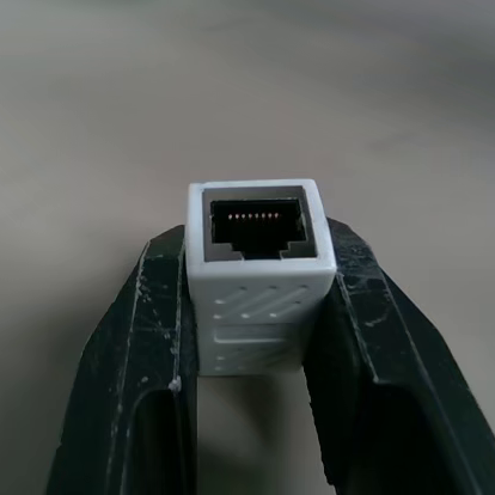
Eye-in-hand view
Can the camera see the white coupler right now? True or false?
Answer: True.
